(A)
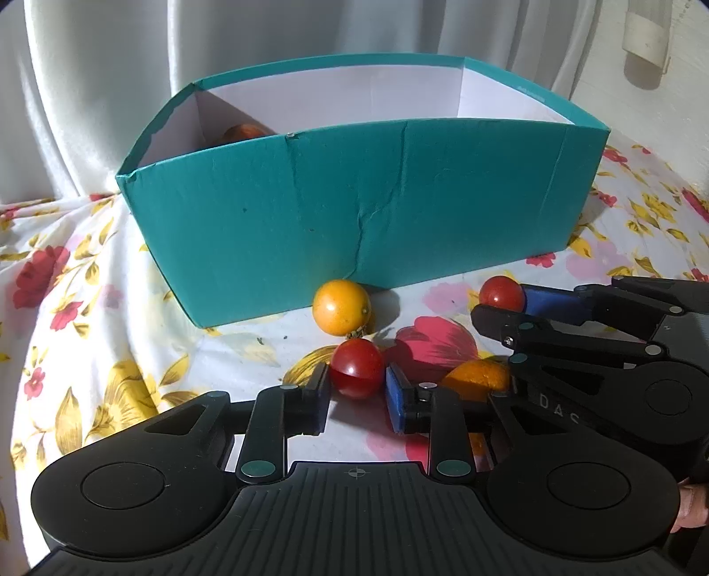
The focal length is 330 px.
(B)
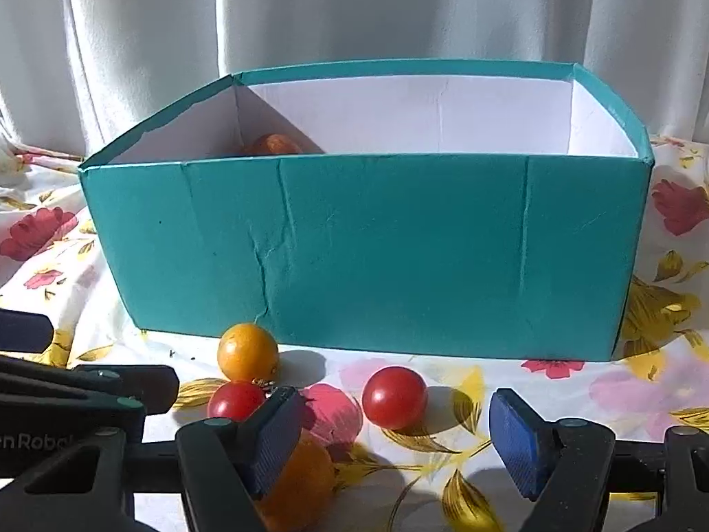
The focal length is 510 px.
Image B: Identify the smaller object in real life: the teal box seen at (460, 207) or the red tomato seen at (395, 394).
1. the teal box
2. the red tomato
2
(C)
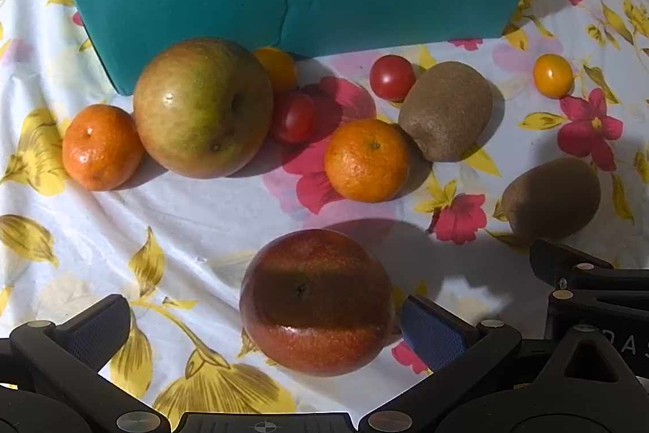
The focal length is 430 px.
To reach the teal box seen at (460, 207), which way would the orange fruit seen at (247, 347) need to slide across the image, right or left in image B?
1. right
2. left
1
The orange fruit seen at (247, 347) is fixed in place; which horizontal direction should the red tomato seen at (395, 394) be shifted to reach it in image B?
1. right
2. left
2
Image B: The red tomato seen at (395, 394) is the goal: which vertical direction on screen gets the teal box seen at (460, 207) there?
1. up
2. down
2
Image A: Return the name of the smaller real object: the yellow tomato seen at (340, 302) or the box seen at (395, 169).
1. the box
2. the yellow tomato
2
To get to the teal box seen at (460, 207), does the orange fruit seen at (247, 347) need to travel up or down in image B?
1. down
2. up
2
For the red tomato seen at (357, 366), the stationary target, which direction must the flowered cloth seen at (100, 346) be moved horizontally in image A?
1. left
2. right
2
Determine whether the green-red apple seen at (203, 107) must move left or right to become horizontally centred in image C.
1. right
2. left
1
